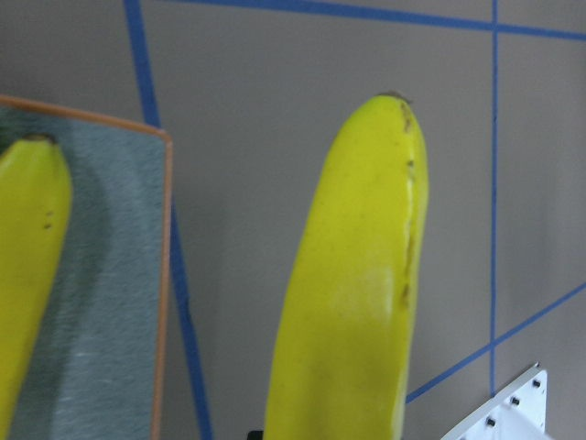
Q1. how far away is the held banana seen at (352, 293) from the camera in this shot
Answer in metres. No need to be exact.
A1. 0.11 metres

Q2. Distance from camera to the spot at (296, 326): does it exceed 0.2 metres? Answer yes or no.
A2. no

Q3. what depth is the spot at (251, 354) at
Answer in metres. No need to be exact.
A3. 0.35 metres

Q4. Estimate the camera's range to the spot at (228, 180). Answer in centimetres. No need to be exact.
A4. 32 centimetres

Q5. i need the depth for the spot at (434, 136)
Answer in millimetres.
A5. 443 millimetres

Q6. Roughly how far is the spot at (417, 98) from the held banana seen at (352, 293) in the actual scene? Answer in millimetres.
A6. 354 millimetres

